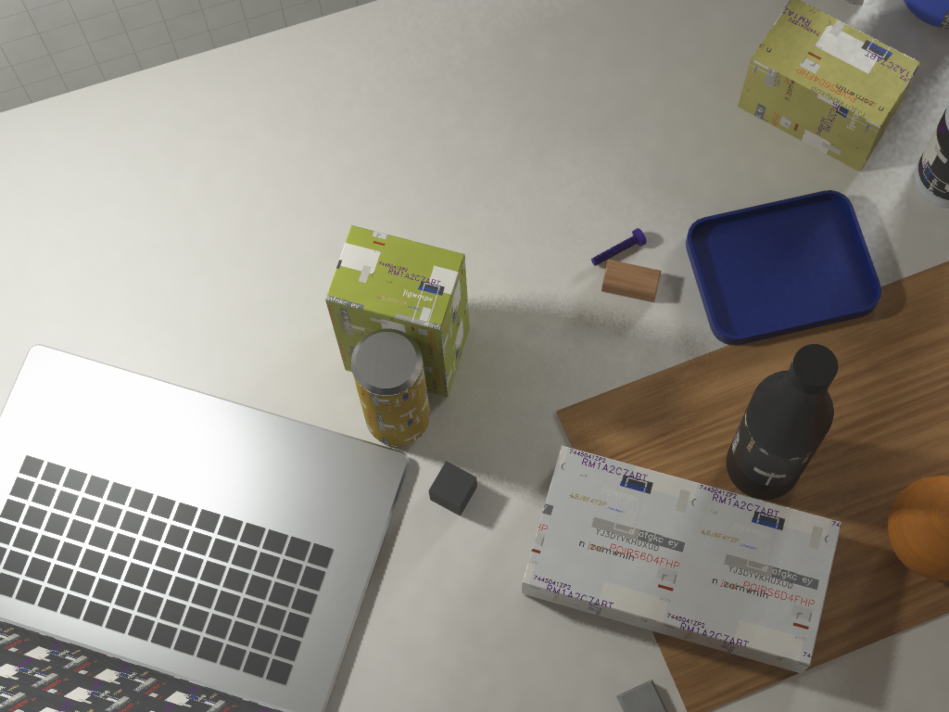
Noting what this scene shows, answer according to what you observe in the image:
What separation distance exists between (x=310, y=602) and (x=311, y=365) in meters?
0.201

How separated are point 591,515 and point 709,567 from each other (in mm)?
98

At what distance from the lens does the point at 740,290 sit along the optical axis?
1.324 metres

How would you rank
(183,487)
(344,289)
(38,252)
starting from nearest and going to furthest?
(344,289), (183,487), (38,252)

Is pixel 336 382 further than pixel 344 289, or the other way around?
pixel 336 382

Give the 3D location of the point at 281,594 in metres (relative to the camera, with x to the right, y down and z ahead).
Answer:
(-0.151, 0.186, 1.233)

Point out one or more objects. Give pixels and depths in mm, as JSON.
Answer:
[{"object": "can", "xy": [391, 387], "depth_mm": 1163}, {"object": "box", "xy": [682, 559], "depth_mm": 1209}]

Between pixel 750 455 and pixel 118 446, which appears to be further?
pixel 118 446

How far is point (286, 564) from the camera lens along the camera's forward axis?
1.242 meters

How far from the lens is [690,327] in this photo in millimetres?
1318

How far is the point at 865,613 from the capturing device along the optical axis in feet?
4.037

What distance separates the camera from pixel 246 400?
4.278 ft

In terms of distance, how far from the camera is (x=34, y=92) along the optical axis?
4.566 feet

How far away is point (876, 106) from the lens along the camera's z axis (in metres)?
1.297

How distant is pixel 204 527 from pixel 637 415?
14.15 inches

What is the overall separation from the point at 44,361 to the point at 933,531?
72.0 centimetres

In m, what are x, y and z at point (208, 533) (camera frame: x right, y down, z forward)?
(-0.210, 0.140, 1.253)

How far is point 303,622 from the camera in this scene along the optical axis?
4.020 feet
